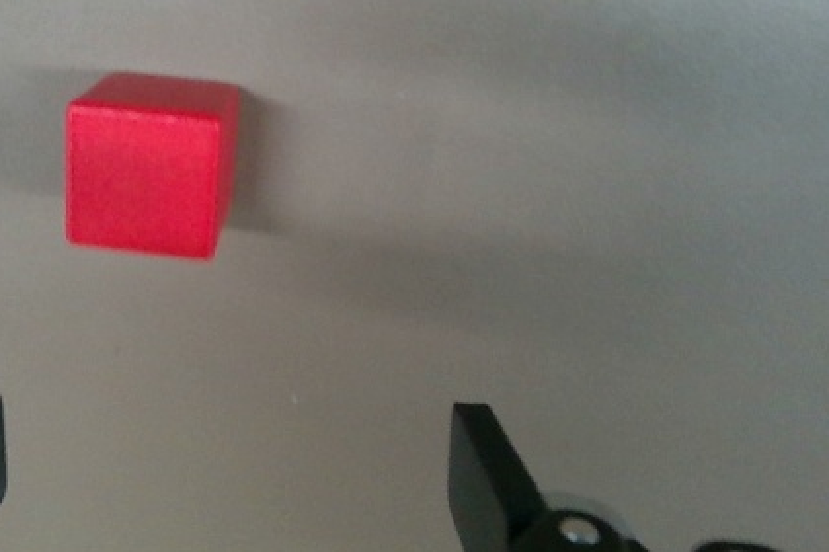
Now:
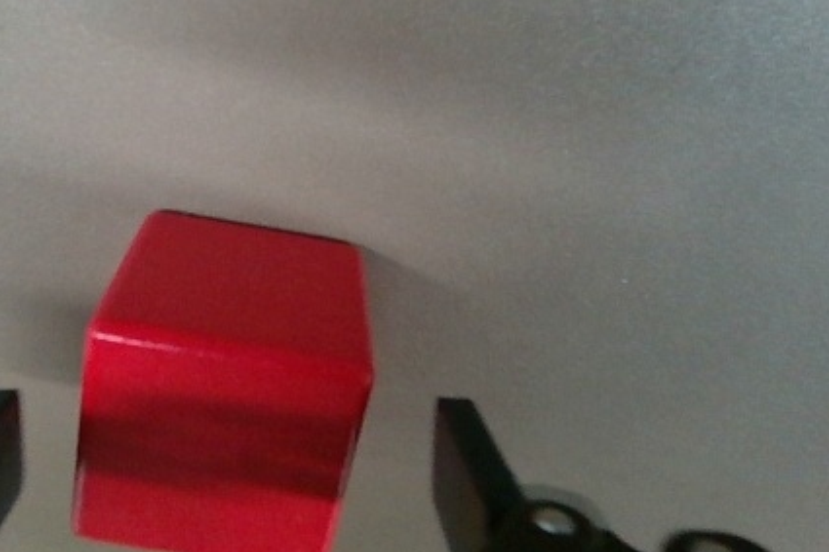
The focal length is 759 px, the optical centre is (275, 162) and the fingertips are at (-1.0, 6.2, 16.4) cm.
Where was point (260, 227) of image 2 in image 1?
[178, 79]
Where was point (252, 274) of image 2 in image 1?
[169, 90]
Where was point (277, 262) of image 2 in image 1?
[186, 90]
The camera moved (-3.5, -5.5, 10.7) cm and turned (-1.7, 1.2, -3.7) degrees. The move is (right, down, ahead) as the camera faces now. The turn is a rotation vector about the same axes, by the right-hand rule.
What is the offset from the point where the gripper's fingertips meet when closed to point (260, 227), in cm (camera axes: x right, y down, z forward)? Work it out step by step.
In image 1: (178, 79)
Lens distortion: small
Corrected for the turn = (178, 79) rotated by (1.7, -1.2, 3.7) degrees = (168, 49)
Disparity in y = 49 - 227 = -178 px
Pixels from centre = 49 - 162 = -113 px
Depth = (focal length · move down - pixels from centre · move ahead) / disparity = (759 · (-5.5) - (-113) · 10.7) / (-178) = (-4174.5 - (-1209.1)) / (-178) = -2965.4 / (-178) = 16.7 cm
Right of the camera = (x - centre x) · depth / focal length = (260 - 275) · 16.7 / 759 = -0.3 cm
Down from the camera = (y - centre y) · depth / focal length = (227 - 162) · 16.7 / 759 = 1.4 cm
From the fingertips = (right, down, depth) - fingertips = (-0.3, 1.4, 16.7) - (-1.0, 6.2, 16.4) = (0.7, -4.8, 0.3) cm
Is that point where the fingertips would close? no
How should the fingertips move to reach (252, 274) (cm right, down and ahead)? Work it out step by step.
In image 1: (169, 90)
Lens distortion: small
Corrected for the turn = (169, 90) rotated by (1.7, -1.2, 3.7) degrees = (158, 60)
Disparity in y = 60 - 274 = -214 px
Pixels from centre = 60 - 162 = -102 px
Depth = (focal length · move down - pixels from centre · move ahead) / disparity = (759 · (-5.5) - (-102) · 10.7) / (-214) = (-4174.5 - (-1091.4)) / (-214) = -3083.1 / (-214) = 14.4 cm
Right of the camera = (x - centre x) · depth / focal length = (252 - 275) · 14.4 / 759 = -0.4 cm
Down from the camera = (y - centre y) · depth / focal length = (274 - 162) · 14.4 / 759 = 2.1 cm
From the fingertips = (right, down, depth) - fingertips = (-0.4, 2.1, 14.4) - (-1.0, 6.2, 16.4) = (0.6, -4.1, -2.0) cm
Is that point where the fingertips would close? no
